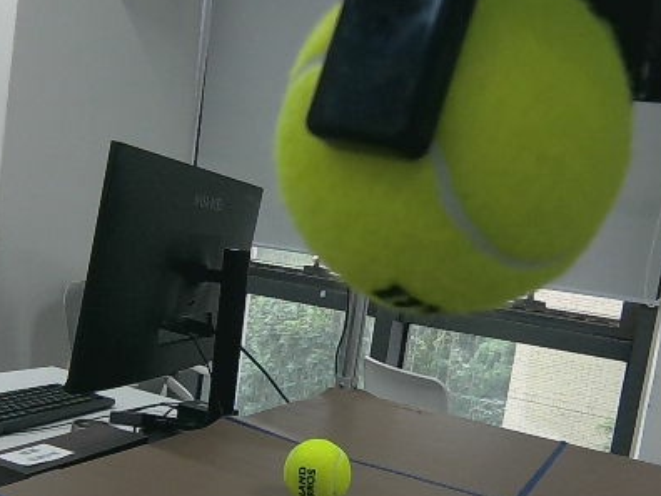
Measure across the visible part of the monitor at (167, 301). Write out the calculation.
True span ≈ 31.6 cm
Edge pixels: (153, 379), (193, 165)
Apparent span = √((193 - 153)² + (379 - 165)²) = 218 px
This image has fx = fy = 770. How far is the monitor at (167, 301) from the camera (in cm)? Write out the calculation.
Distance from the camera = focal length · true span / apparent span = 770 · 31.6 / 218 = 111.6 cm
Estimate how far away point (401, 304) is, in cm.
14.5
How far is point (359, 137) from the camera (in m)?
0.127
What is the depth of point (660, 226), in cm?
229.3
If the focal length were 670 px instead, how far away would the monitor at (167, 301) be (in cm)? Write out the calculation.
Distance from the camera = focal length · true span / apparent span = 670 · 31.6 / 218 = 97.1 cm
